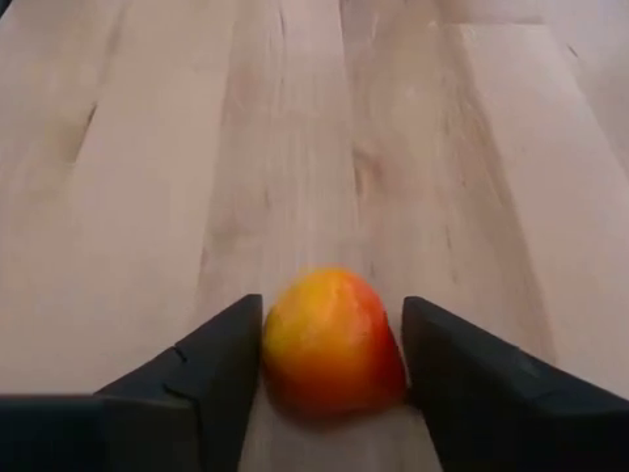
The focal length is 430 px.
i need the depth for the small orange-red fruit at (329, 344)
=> 8.1 cm
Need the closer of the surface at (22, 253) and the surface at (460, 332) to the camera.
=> the surface at (460, 332)
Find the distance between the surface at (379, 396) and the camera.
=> 9.3 cm
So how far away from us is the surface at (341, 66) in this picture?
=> 17.1 cm
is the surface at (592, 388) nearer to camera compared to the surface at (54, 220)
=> yes
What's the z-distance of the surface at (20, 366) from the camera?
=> 10.4 cm
